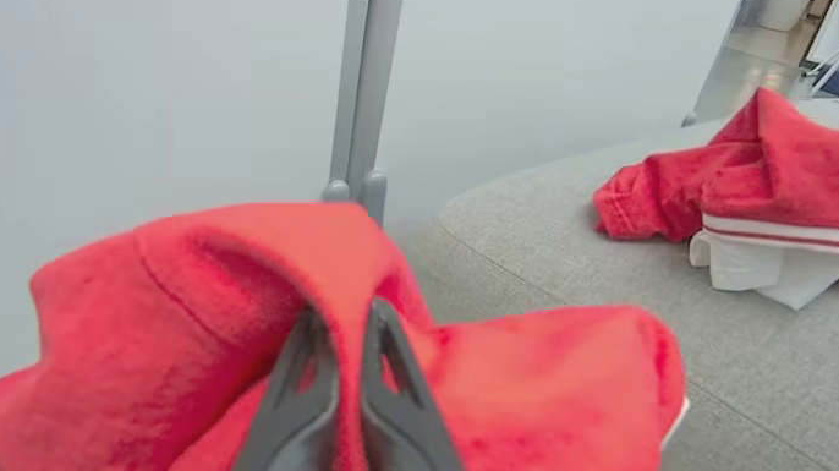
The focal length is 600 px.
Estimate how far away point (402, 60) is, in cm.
74.6
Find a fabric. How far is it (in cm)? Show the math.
Location: (772, 192)
Endpoints: (710, 276), (793, 106)
Apparent span = √((793 − 710)² + (276 − 106)²) = 189 px
Physical span ≈ 12.0 cm
Depth = focal length × physical span ÷ apparent span = 600 × 12.0 ÷ 189 = 38.1 cm
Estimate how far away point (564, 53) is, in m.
0.934
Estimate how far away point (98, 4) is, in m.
0.498
